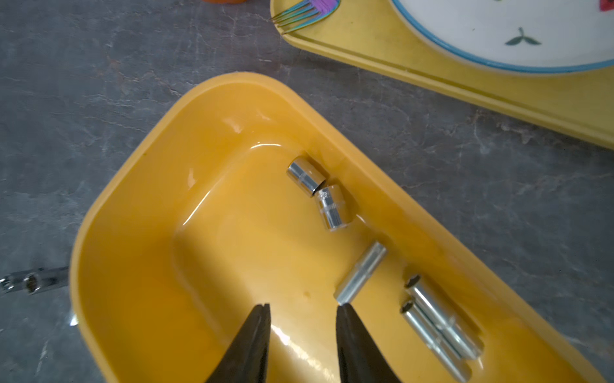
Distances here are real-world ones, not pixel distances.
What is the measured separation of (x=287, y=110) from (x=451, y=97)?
12.1 centimetres

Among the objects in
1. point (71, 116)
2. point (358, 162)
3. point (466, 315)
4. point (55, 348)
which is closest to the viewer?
point (358, 162)

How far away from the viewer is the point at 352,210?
0.15 m

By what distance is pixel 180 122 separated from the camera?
0.402ft

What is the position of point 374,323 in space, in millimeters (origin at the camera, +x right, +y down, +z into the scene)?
(45, 82, 146)

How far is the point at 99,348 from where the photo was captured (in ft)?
0.37

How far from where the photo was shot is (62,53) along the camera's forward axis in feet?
0.75

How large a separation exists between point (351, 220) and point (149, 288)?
14.5 centimetres

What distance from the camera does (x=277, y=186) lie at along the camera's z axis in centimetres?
16.6

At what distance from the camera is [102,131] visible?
209 millimetres

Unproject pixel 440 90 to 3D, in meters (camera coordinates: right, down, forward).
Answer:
(0.090, -0.064, 0.149)

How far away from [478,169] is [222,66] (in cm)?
21.5

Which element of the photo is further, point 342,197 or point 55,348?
point 55,348

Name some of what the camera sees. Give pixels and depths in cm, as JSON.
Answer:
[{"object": "deep yellow-orange tub", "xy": [148, 249], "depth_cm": 15.7}]

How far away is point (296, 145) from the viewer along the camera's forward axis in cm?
16.3

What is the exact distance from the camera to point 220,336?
162 millimetres

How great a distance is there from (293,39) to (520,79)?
0.15 m

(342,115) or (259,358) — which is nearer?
(259,358)
